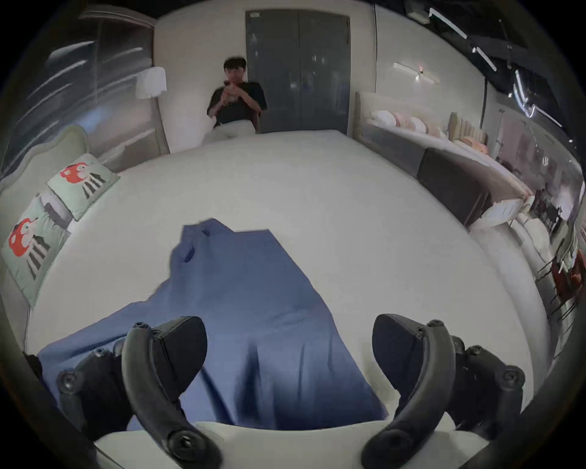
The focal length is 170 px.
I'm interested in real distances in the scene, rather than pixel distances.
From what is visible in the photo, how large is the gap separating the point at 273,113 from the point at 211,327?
2.697 m

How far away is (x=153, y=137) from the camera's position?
1.632 metres

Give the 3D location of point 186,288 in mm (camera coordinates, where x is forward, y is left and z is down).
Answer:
(199, 143, 71)

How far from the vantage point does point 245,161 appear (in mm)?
566

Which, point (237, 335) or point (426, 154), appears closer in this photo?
point (237, 335)

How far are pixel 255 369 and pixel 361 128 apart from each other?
2.880 meters

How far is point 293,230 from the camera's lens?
0.969ft

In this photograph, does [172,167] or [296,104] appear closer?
[172,167]

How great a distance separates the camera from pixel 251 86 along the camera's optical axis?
1.140 metres

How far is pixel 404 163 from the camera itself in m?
1.440

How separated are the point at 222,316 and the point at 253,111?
1.619 meters

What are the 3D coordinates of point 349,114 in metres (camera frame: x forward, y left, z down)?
(2.191, -0.880, -1.898)

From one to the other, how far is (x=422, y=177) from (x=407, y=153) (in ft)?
1.102

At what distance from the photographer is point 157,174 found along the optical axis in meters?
0.601

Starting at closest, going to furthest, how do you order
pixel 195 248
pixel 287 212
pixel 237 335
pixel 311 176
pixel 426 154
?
pixel 237 335 < pixel 195 248 < pixel 287 212 < pixel 311 176 < pixel 426 154

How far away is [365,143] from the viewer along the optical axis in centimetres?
214.6

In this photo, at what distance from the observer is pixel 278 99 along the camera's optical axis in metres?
1.960

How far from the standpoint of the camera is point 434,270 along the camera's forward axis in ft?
0.718

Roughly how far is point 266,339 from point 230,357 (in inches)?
1.70

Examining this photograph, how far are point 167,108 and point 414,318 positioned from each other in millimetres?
3115

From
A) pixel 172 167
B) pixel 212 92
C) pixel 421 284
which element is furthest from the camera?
pixel 212 92

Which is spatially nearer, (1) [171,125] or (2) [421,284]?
(2) [421,284]

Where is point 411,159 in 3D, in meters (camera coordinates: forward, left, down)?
(1.320, -1.152, -0.740)
